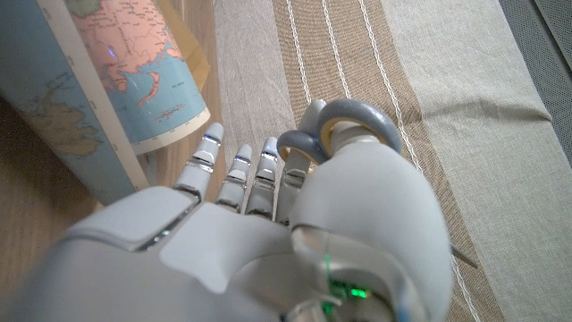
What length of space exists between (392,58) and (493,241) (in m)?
0.48

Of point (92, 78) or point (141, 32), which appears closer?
point (92, 78)

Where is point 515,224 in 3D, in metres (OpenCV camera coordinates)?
(0.505, 0.119, 0.446)

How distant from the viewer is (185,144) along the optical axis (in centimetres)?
42.0

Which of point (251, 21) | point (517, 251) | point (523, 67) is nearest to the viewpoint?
point (517, 251)

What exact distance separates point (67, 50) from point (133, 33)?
0.07 meters

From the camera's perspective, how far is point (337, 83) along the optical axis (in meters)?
0.57

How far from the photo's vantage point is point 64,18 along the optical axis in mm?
125

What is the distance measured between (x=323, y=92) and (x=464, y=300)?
567 millimetres

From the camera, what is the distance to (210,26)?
0.66 m

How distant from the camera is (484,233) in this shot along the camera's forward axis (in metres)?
0.45

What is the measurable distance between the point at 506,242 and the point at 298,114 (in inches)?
22.15

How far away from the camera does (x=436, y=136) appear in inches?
19.93

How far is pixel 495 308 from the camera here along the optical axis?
0.42 m

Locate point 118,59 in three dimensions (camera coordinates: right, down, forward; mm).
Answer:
(-158, -92, 182)

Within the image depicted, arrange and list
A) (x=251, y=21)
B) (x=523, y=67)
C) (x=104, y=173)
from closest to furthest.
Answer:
(x=104, y=173) < (x=523, y=67) < (x=251, y=21)

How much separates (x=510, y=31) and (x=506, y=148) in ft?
0.96

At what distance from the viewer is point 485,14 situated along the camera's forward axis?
53.4cm

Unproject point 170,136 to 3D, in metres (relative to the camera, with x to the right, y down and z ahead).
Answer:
(-0.132, -0.032, 0.218)

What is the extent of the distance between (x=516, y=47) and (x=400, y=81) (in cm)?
28.8

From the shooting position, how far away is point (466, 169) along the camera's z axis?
48.2cm

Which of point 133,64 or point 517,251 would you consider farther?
point 517,251
